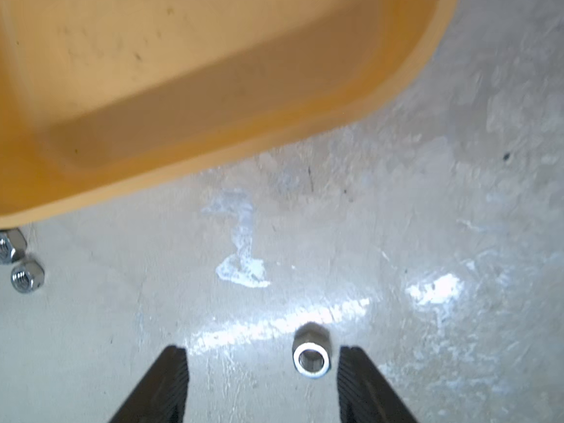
To aim straight at the shallow yellow-orange plastic tray at (107,41), how far up or down in the end effector's frame should the gripper travel? Reply in plain English. Go 2.8 inches up.
Sideways, where's the shallow yellow-orange plastic tray at (107,41) compared to the fingertips? Reply in plain English. Close to 3.7 inches left.
Is the end nut at (6,241) positioned to the left or right of the gripper in this frame? Reply in plain English. The answer is left.
Is the shallow yellow-orange plastic tray at (107,41) beyond where the jaws end up after a 8.6 inches advance along their pointing direction? No.
Would the hand remain short of the end nut at (6,241) following a 10 inches forward move along its axis? No.
